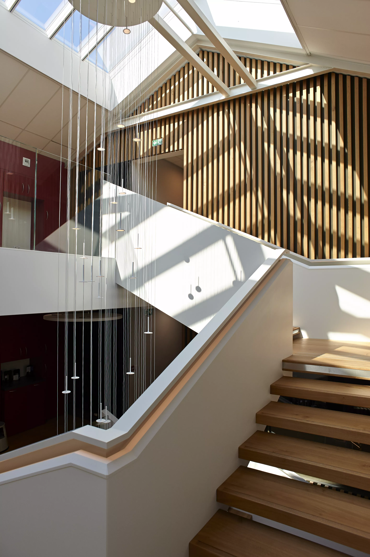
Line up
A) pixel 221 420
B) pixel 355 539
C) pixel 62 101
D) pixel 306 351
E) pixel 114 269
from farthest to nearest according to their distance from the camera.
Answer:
1. pixel 114 269
2. pixel 62 101
3. pixel 306 351
4. pixel 221 420
5. pixel 355 539

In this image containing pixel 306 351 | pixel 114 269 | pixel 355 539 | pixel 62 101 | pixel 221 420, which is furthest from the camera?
pixel 114 269

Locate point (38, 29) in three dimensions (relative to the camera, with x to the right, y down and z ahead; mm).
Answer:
(-2628, -4443, 6480)

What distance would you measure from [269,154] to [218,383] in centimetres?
483

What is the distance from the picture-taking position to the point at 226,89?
20.6ft

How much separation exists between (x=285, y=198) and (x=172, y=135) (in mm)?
2969

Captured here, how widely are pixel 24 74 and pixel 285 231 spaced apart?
544 centimetres

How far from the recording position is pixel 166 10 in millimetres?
6352

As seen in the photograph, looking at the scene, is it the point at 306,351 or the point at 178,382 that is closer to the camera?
the point at 178,382

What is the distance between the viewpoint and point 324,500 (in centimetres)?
204

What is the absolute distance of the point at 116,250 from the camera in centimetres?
606

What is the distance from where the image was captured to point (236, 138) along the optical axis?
21.1 ft

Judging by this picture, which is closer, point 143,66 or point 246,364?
point 246,364

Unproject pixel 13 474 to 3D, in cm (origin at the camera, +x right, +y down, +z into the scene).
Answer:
(-85, 97, 179)

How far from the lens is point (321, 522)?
1848mm

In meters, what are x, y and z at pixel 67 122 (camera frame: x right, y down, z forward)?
(-2.56, -3.38, 7.86)

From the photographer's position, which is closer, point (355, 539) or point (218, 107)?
point (355, 539)

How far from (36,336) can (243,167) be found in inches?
219

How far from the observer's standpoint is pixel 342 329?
477cm

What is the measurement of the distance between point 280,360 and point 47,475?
87.8 inches

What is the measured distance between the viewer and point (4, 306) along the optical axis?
4.79 meters

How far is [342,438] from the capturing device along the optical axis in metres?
2.39

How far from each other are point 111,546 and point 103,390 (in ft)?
17.7
